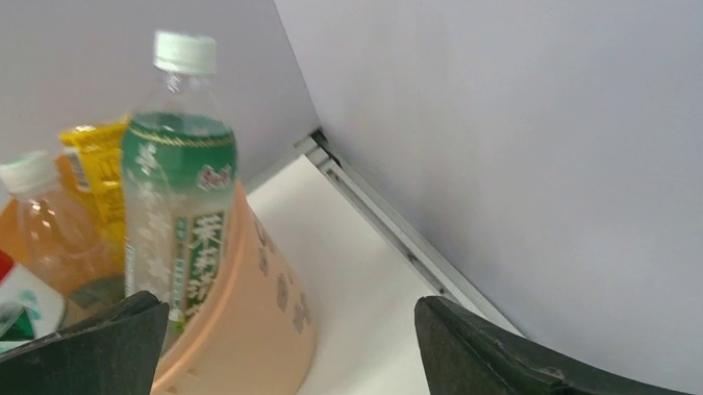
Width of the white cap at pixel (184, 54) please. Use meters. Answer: 0.018 m
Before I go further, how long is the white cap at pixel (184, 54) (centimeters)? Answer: 2.9 cm
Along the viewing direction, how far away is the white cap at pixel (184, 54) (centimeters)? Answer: 21.4 cm
